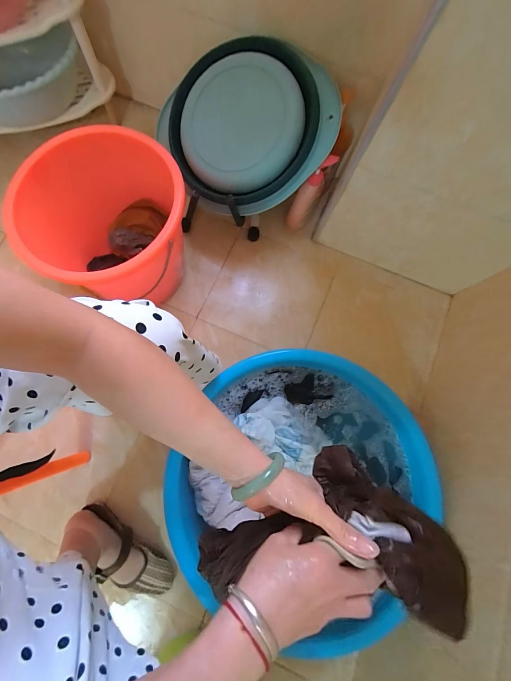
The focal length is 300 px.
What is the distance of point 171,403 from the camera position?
27.3 cm

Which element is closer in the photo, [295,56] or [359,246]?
[295,56]

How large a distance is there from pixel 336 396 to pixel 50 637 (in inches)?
21.41

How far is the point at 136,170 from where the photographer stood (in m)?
0.562

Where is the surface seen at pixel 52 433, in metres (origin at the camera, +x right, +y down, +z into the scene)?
(-0.481, 0.213, 0.677)

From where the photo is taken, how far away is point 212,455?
297 millimetres

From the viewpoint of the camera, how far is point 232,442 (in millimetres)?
297

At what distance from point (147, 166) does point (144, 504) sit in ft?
2.419

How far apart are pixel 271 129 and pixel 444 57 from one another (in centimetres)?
32.1

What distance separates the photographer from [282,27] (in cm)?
88.8

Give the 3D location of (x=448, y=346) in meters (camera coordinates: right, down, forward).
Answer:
(0.481, 0.008, 0.799)

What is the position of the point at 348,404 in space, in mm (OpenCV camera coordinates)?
(186, 129, 645)

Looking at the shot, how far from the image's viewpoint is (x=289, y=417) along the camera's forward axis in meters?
0.625

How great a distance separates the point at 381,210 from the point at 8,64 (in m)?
1.067

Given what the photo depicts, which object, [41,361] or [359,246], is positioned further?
[359,246]

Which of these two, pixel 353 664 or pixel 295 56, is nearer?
pixel 295 56

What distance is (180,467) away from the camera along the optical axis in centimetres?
58.5

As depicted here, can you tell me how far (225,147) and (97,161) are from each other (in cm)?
26.9

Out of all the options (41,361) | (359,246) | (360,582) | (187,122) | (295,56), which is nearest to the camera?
(41,361)

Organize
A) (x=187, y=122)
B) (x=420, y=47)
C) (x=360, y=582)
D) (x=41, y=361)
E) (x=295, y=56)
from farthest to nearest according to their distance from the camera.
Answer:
1. (x=187, y=122)
2. (x=295, y=56)
3. (x=420, y=47)
4. (x=360, y=582)
5. (x=41, y=361)

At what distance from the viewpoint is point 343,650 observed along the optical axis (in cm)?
52.1

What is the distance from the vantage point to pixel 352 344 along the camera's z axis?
854 mm

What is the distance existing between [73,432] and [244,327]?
0.488 metres
